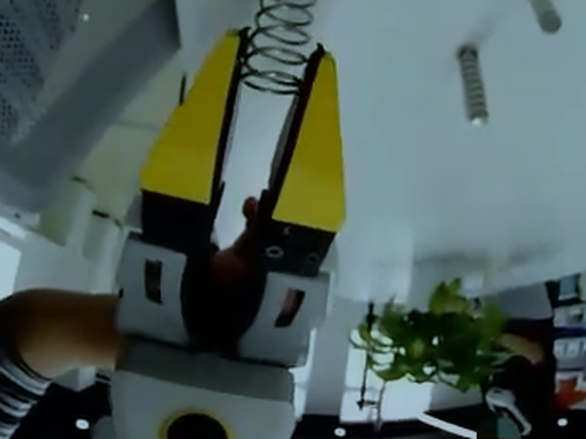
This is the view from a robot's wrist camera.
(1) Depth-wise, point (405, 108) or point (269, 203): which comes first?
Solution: Point (269, 203).
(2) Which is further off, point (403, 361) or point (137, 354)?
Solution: Point (403, 361).
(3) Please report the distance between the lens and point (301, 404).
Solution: 4497 millimetres.
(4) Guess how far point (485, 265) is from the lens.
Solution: 813 millimetres.
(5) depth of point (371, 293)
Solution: 1589 millimetres.
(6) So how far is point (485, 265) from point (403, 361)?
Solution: 307 millimetres.
